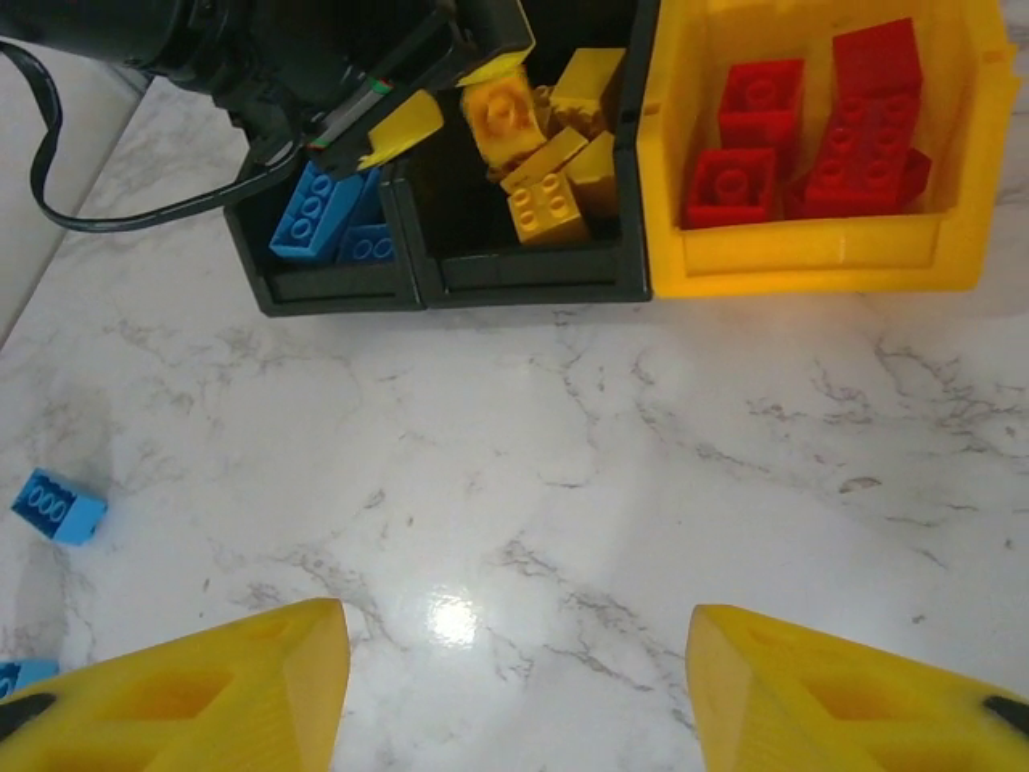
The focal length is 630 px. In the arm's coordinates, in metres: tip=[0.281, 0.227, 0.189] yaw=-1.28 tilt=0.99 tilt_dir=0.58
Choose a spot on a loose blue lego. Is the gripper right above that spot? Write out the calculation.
Loose blue lego: at (58, 507)
Where the gripper would land: (711, 695)
Offset right in the picture ≈ -0.389 m
Offset up in the picture ≈ 0.114 m
Picture right, in the arm's axes = (cos(yaw), sin(yaw)) = (cos(-1.28), sin(-1.28)) = (0.287, -0.958)
Picture up, in the arm's axes = (-sin(yaw), cos(yaw)) = (0.958, 0.287)
Move = offset right × picture right + offset up × picture up = -0.389 × (0.287, -0.958) + 0.114 × (0.958, 0.287) = (-0.002, 0.405) m
Target = tip + move = (0.281, 0.227) + (-0.002, 0.405) = (0.279, 0.632) m
Length of the move = √((-0.002)² + 0.405²) = 0.405 m
Lined up (within 0.02 m)? 0.405 ≥ 0.02, so no
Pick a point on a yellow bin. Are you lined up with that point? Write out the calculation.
Yellow bin: at (804, 258)
Where the gripper would land: (711, 695)
Offset right in the picture ≈ 0.064 m
Offset up in the picture ≈ 0.152 m
Picture right, in the arm's axes = (cos(yaw), sin(yaw)) = (cos(-1.28), sin(-1.28)) = (0.287, -0.958)
Picture up, in the arm's axes = (-sin(yaw), cos(yaw)) = (0.958, 0.287)
Move = offset right × picture right + offset up × picture up = 0.064 × (0.287, -0.958) + 0.152 × (0.958, 0.287) = (0.164, -0.018) m
Target = tip + move = (0.281, 0.227) + (0.164, -0.018) = (0.445, 0.209) m
Length of the move = √(0.164² + (-0.018)²) = 0.165 m
Lined up (within 0.02 m)? 0.165 ≥ 0.02, so no
